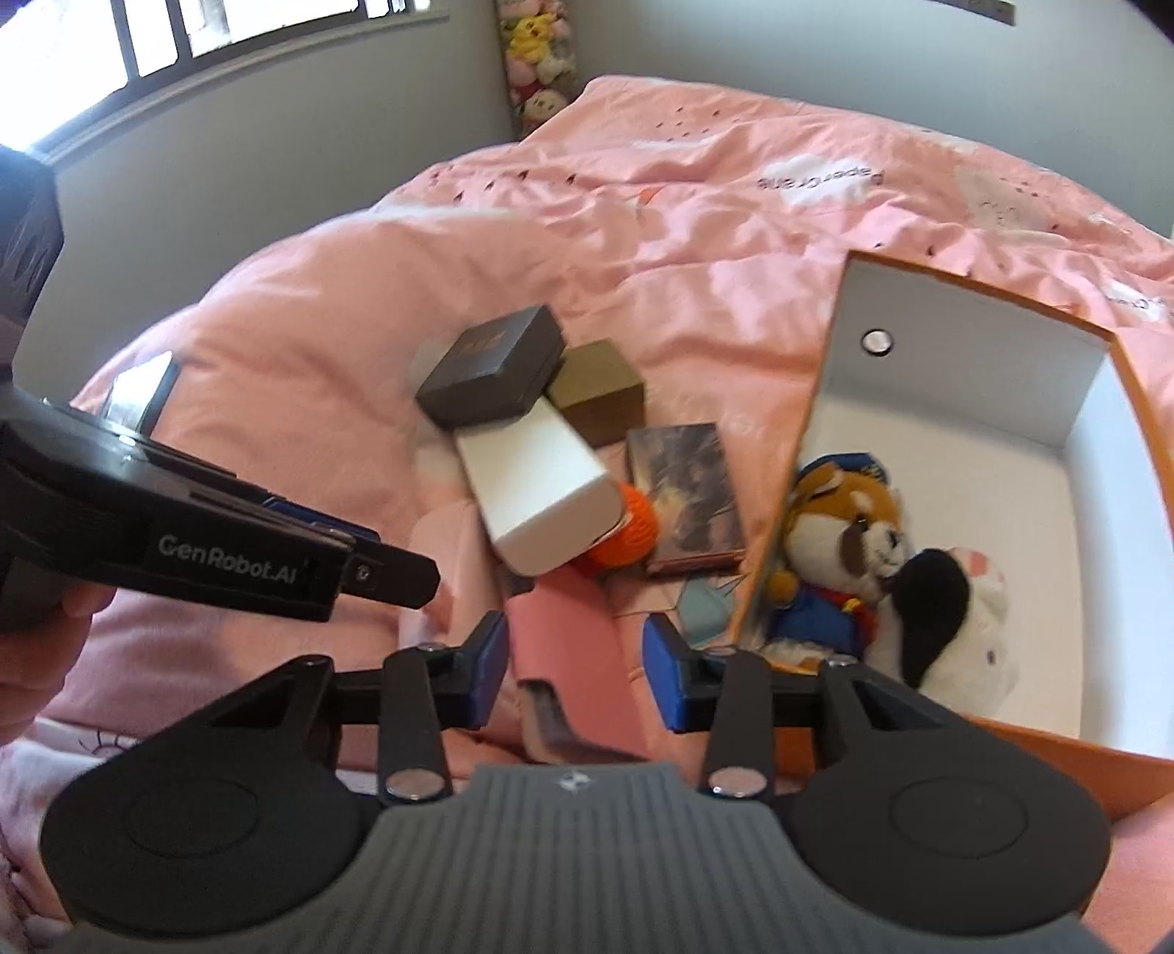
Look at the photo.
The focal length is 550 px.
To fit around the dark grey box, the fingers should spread 9 centimetres.
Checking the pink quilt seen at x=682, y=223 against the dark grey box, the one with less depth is the dark grey box.
